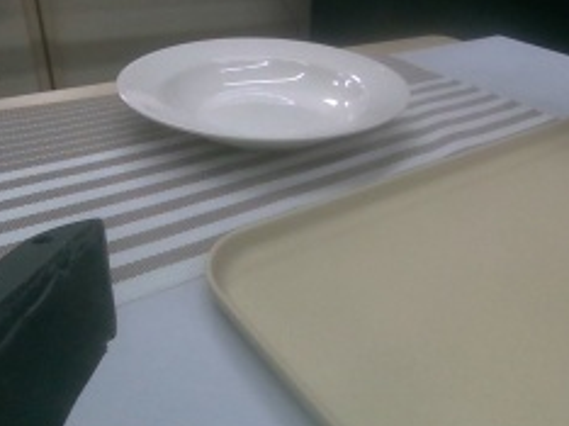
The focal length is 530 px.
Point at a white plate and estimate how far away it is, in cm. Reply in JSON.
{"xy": [246, 91], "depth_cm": 44.2}
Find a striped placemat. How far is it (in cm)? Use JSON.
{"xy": [35, 169], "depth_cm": 32.7}
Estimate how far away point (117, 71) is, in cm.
153.9
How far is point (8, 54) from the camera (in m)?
1.34
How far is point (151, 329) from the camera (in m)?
0.22
